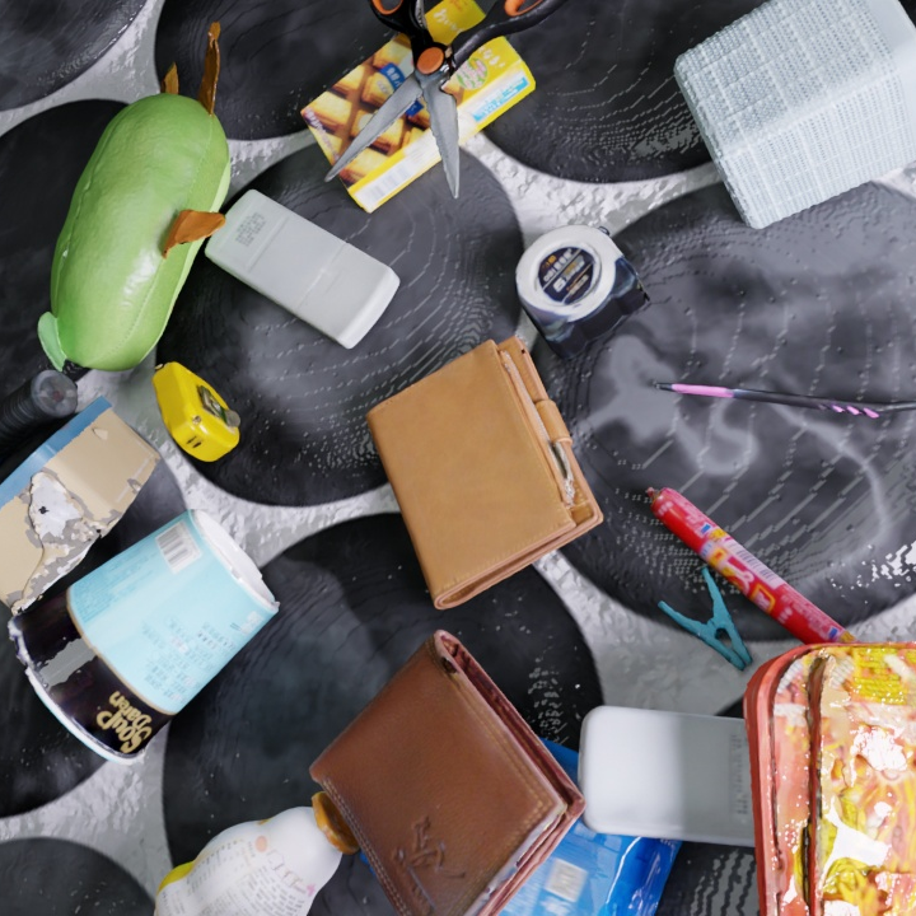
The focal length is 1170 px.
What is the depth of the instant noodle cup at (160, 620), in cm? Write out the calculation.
Edges: (50, 712), (229, 534)
Actual size ≈ 14.4 cm
Size in pixels = √((229 - 50)² + (712 - 534)²) = 252 px
Distance from the camera = focal length · actual size / size in pixels = 1170 · 14.4 / 252 = 66.9 cm
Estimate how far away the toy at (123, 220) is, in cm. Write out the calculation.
Edges: (220, 30), (47, 359)
Actual size ≈ 25.3 cm
Size in pixels = √((220 - 47)² + (359 - 30)²) = 372 px
Distance from the camera = focal length · actual size / size in pixels = 1170 · 25.3 / 372 = 79.6 cm
